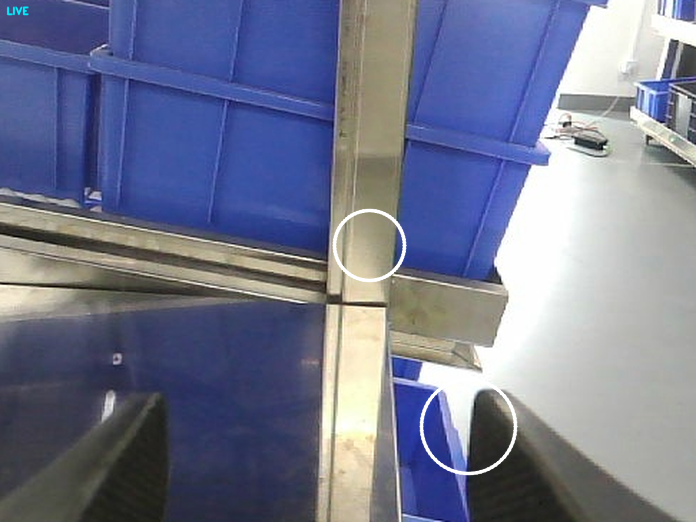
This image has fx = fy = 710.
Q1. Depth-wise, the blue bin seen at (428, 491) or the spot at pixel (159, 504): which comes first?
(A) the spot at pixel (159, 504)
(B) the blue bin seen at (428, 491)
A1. A

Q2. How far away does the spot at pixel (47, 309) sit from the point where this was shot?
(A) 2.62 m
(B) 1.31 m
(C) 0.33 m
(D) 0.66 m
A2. D

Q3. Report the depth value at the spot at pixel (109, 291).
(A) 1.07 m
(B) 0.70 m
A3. B

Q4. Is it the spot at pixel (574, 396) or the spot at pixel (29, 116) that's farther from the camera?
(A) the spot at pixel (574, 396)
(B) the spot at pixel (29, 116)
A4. A

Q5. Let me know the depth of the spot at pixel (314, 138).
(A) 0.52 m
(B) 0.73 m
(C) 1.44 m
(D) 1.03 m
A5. B

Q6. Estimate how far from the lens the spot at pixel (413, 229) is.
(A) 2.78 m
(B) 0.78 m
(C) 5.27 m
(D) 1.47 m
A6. B

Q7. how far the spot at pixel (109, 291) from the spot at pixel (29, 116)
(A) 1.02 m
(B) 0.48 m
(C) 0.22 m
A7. C

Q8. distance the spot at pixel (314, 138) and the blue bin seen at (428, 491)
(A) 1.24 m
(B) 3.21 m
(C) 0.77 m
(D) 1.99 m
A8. C

